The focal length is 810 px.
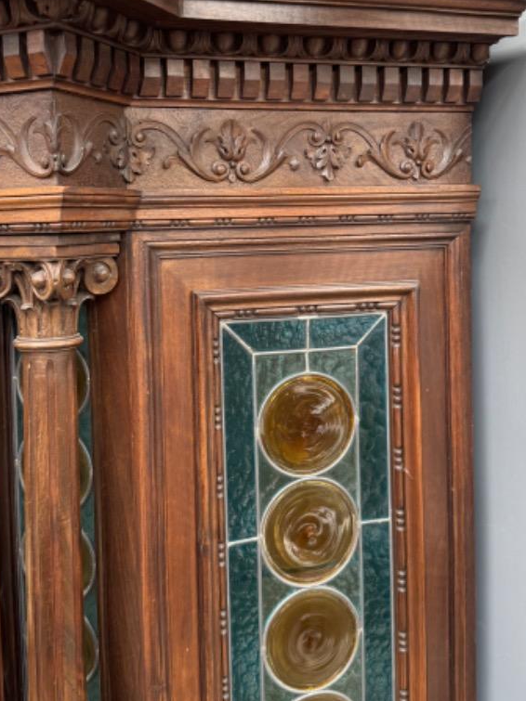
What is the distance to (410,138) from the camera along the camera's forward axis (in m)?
0.87

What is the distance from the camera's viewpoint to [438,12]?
777 mm

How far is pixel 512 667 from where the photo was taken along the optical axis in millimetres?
962

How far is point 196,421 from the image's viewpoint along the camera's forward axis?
2.67 ft

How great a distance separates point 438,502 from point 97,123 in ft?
1.81

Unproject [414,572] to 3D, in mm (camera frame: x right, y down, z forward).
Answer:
(166, 243, 926)

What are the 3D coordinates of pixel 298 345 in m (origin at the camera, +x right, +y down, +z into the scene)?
(0.04, -0.01, 0.85)

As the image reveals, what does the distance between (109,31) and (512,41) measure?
1.51 ft

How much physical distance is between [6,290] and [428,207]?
46 centimetres

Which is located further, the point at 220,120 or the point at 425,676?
the point at 425,676

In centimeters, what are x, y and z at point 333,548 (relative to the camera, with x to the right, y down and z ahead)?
(7, 21, 90)

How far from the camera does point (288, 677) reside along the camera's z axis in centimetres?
90

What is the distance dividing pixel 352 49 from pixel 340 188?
0.46 ft

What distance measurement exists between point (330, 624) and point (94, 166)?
0.55 m

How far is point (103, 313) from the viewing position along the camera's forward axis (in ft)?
2.53

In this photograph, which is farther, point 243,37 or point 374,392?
point 374,392

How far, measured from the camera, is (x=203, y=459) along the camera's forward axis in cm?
82

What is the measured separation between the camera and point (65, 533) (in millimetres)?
719

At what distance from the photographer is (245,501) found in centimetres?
85

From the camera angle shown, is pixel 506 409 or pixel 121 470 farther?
pixel 506 409

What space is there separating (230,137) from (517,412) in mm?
446
